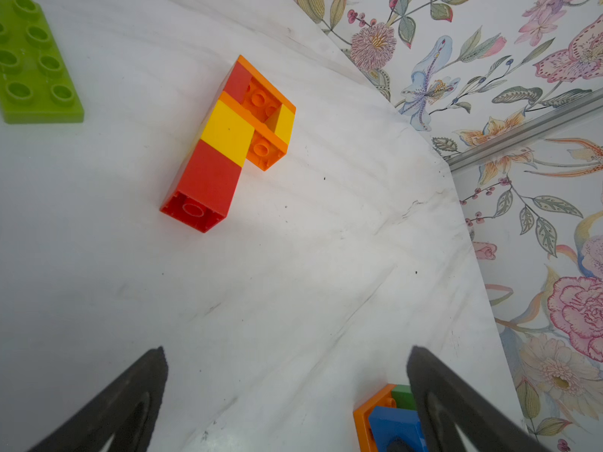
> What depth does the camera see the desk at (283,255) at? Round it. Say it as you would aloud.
Twenty-one centimetres.
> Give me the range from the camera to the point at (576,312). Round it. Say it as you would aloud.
Fifty-six centimetres.
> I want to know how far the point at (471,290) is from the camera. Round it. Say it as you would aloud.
Fifty-four centimetres.
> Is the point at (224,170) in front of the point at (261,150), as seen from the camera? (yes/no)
Yes.
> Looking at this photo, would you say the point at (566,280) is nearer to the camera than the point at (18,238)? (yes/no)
No.
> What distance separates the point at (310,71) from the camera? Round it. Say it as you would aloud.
Thirty-four centimetres.
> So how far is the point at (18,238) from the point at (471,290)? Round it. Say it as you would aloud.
Sixty-five centimetres.
